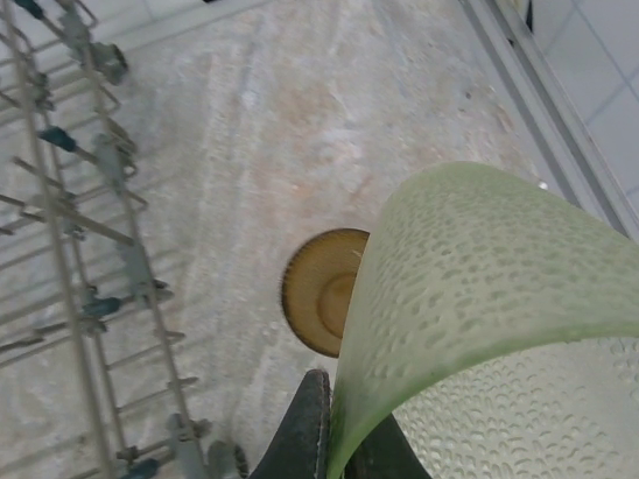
The estimated depth of the point at (489, 80) from the camera is 0.36 meters.
Looking at the point at (554, 215) and the point at (168, 114), the camera sits closer to the point at (554, 215).
In the real scene, the point at (258, 171) and the point at (377, 198) are separated by 0.10 meters, point to point.
The camera is separated from the point at (258, 171) by 0.37 meters.
The range from the camera to the point at (140, 442) is 0.32 meters.
In this image, the depth of the point at (295, 146) is roughly 0.37 meters.
